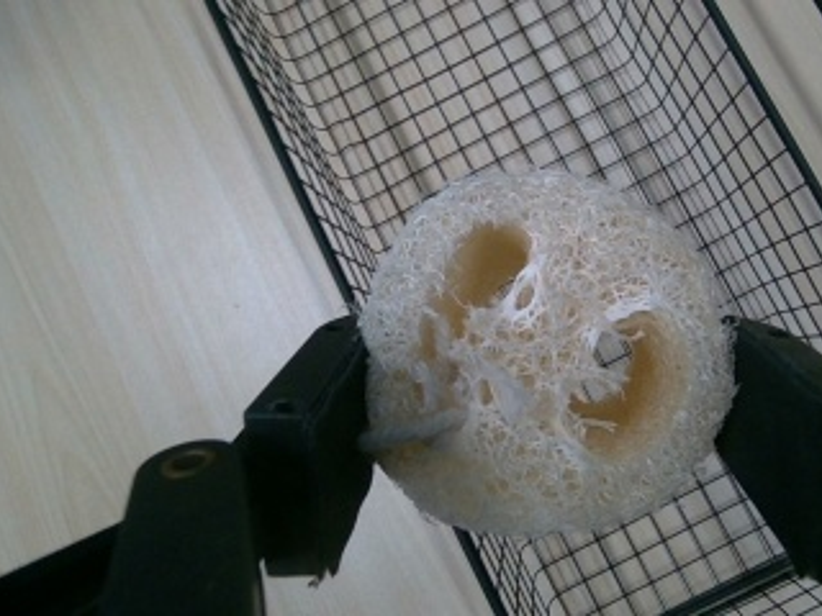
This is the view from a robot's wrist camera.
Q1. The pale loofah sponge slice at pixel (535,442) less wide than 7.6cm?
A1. yep

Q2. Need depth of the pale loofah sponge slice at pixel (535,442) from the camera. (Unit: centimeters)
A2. Estimated at 7.2cm.

